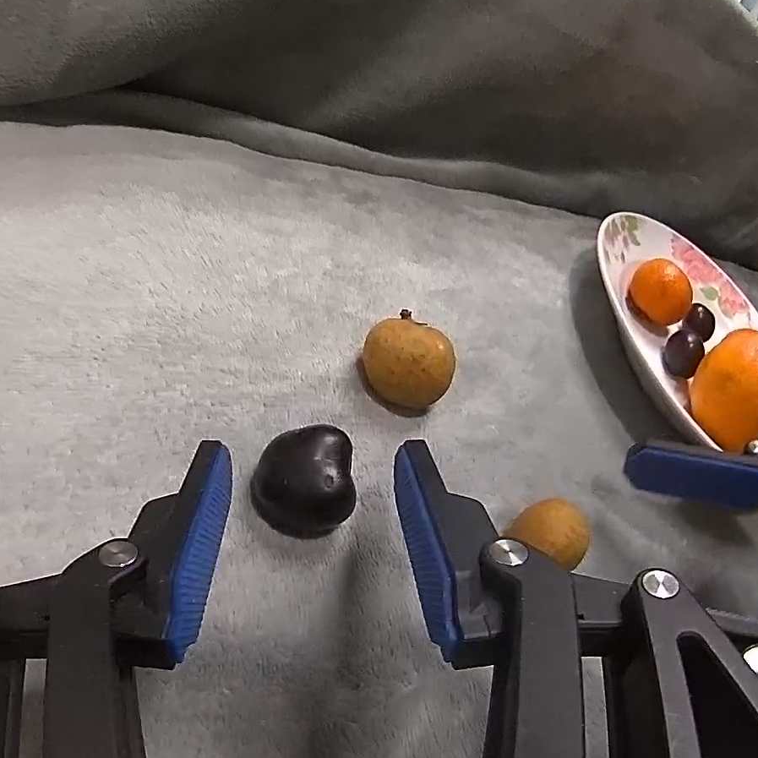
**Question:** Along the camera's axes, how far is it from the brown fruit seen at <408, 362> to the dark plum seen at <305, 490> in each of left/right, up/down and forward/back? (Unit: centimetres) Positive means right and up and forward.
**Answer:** -3.0, -2.8, -3.3

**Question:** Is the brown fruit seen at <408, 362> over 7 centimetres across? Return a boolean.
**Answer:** False

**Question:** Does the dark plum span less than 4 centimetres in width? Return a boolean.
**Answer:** True

